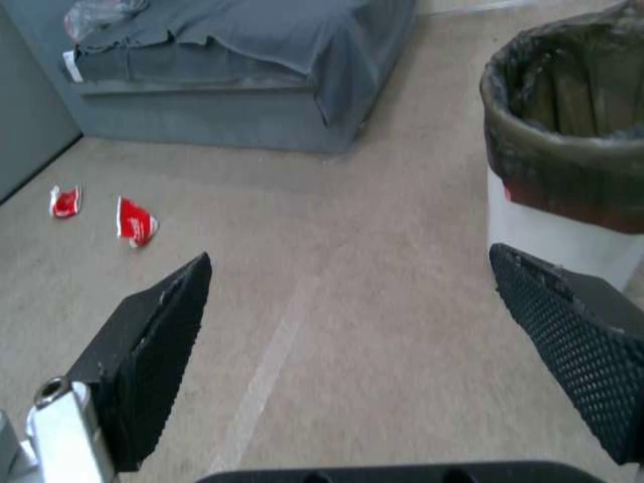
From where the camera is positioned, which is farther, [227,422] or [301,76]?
[301,76]

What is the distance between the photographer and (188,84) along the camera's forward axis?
99.4cm

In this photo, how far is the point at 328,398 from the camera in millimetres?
519

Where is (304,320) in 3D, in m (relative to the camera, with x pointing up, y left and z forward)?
(-0.107, 0.028, 0.620)

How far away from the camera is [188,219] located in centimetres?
92.6

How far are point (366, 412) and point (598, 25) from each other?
0.514 meters

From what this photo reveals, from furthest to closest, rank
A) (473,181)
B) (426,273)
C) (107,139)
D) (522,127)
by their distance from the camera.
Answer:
(107,139) → (473,181) → (426,273) → (522,127)

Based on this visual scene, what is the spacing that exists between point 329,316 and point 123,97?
1.160 meters

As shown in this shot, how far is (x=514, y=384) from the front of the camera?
1.502ft

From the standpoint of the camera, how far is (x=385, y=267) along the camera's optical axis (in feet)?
2.114

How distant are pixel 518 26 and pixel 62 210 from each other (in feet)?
5.511

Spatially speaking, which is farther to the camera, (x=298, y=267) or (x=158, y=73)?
(x=158, y=73)

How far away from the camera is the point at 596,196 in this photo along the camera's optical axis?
0.346 metres

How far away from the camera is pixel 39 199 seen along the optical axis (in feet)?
4.153

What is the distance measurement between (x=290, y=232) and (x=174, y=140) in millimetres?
751

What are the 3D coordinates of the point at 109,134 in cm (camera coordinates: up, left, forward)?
(37.9, 95.2, 147.7)

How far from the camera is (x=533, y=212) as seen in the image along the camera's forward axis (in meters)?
0.413

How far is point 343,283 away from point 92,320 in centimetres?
61.8

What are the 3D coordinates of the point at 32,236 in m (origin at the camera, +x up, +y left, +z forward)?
(0.024, 0.976, 1.106)

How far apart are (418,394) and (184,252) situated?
63.0 centimetres

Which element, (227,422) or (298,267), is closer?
(227,422)

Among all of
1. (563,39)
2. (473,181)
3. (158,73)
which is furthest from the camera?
(158,73)

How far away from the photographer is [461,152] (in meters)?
0.798
